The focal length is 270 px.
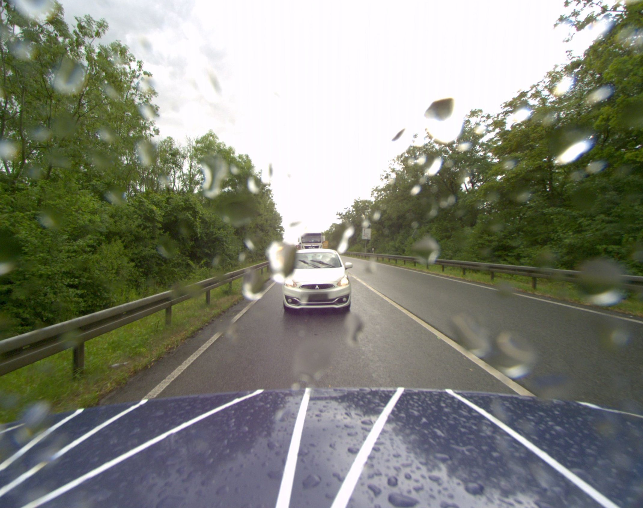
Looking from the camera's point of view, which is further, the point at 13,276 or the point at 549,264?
the point at 549,264

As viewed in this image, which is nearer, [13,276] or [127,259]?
[13,276]

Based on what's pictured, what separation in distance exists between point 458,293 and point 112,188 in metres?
15.2

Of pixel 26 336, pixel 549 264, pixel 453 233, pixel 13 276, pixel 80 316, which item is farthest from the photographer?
pixel 453 233

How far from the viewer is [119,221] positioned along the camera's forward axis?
375 inches

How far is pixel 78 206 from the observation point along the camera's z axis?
757 centimetres

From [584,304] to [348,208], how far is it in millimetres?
56002

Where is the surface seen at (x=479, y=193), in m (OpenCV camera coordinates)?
(9.80, -3.81, 17.48)

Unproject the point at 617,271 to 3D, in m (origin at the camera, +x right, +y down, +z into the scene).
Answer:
(8.86, 0.51, 8.67)

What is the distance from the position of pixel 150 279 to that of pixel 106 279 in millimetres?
3425

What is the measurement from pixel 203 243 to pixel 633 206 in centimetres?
1890

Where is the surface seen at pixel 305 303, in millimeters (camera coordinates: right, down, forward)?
(-364, 1071, 5979)

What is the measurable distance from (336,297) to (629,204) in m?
10.7

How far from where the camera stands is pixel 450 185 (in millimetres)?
23328

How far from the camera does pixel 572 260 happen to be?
10036 mm

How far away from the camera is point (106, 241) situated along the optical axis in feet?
29.0

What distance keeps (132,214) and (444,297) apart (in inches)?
443

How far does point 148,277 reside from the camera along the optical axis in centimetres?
1084

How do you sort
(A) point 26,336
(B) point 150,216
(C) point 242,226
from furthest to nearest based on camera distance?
(C) point 242,226 → (B) point 150,216 → (A) point 26,336

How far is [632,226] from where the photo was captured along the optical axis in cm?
856

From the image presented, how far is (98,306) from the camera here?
7095 millimetres

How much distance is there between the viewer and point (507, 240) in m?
13.9

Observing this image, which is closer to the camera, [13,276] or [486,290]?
[13,276]
